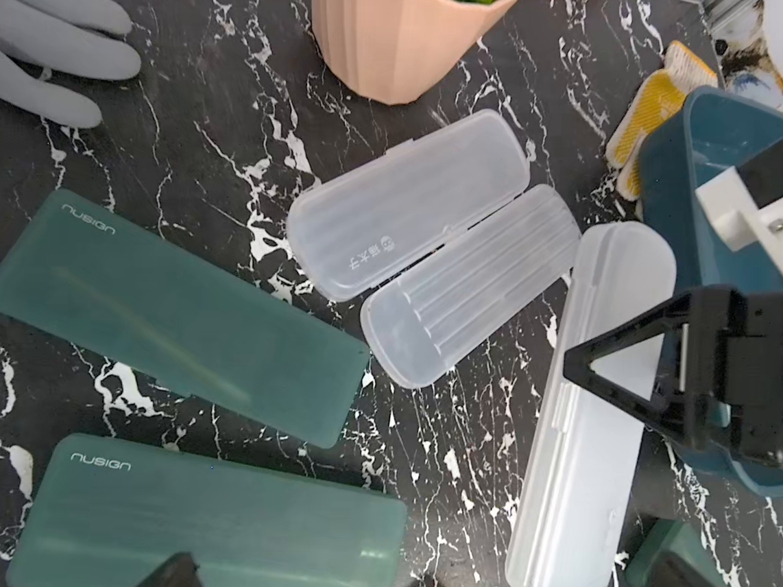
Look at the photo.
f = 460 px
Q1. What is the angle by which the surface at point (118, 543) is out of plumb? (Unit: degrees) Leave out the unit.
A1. 89

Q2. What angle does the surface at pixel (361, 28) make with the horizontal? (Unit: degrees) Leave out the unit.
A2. 83

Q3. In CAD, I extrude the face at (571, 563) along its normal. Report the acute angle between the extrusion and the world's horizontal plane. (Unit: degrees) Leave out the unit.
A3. 70

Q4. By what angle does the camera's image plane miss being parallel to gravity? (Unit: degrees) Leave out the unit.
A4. 65

